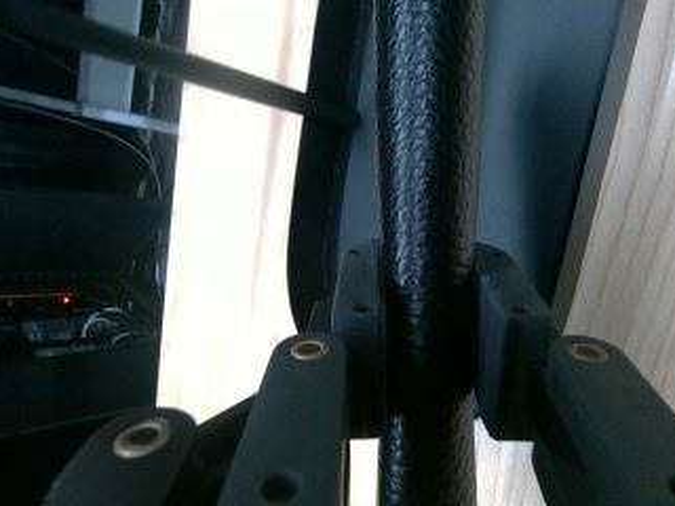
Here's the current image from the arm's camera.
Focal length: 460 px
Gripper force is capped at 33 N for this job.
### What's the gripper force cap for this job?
The gripper force is capped at 33 N.

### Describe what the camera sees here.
A dark two-jaw gripper is positioned around a black textured bar, with pale wood, dark panels and a small red light in the background.

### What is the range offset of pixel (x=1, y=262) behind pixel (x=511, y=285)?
Around 1383 millimetres

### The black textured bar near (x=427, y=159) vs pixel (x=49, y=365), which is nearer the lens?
The black textured bar near (x=427, y=159)

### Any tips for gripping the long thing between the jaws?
Keep it centred, squeeze gently

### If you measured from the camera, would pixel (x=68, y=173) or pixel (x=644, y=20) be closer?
Pixel (x=644, y=20)

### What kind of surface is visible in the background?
There is pale wood with visible grain, next to a dark area with some electronics.

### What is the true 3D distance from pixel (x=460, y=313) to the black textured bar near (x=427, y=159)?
Around 31 millimetres

